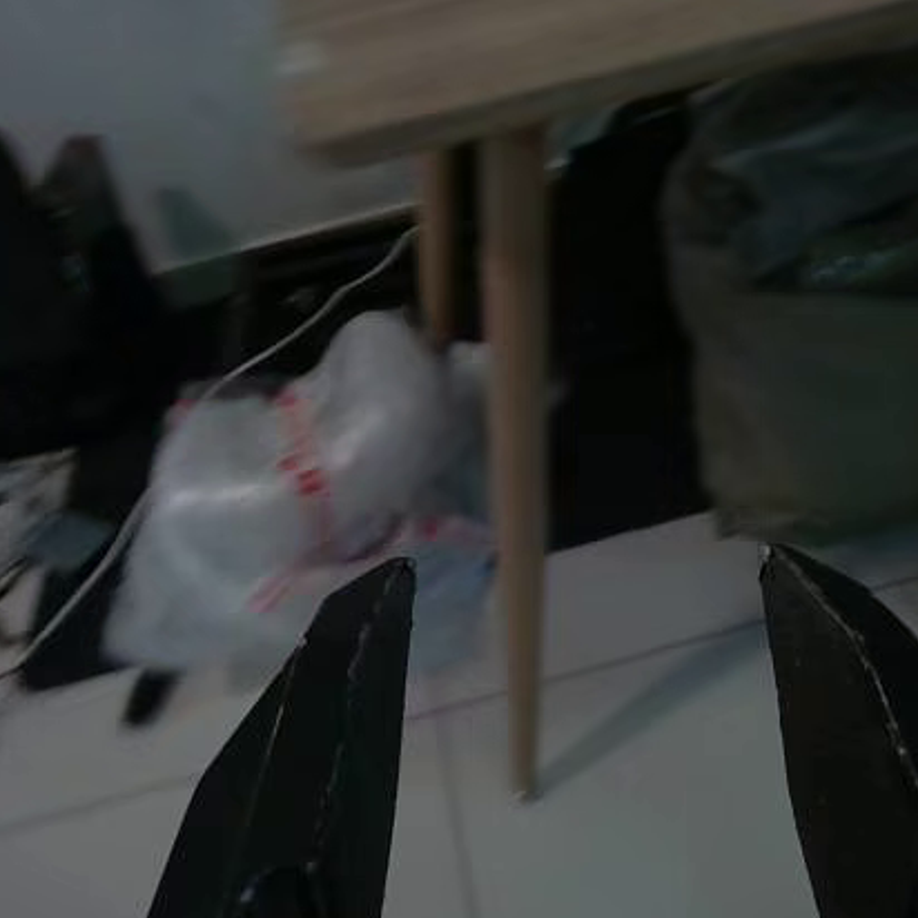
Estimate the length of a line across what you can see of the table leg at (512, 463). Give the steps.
Real size: about 4.0 cm
Endpoints: (492, 463), (545, 463)
Size in pixels = 545 - 492 = 53 px
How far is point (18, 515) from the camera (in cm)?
127.1
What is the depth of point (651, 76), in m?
0.431
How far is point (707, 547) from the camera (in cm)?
106.4
